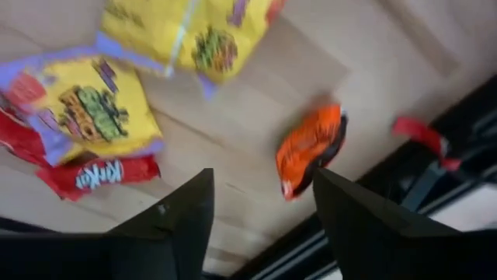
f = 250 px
Question: Determine the axial distance between the fingertips and the orange packet at (309,152). Use centimetres.
Answer: 6.7

Question: Is the orange packet at (309,152) left or right of the gripper, and by how much? Use centimetres.
Answer: 3.3 to the right

